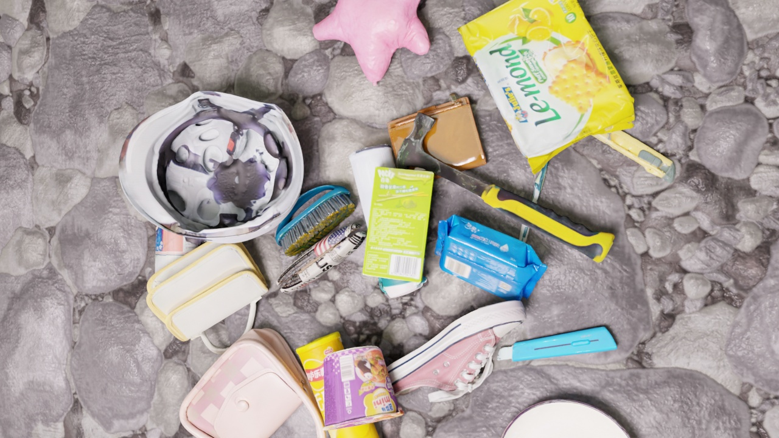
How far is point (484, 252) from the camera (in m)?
0.762
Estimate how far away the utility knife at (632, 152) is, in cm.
77.9
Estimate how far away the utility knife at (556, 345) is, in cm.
79.7
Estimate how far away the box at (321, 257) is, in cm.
86.8
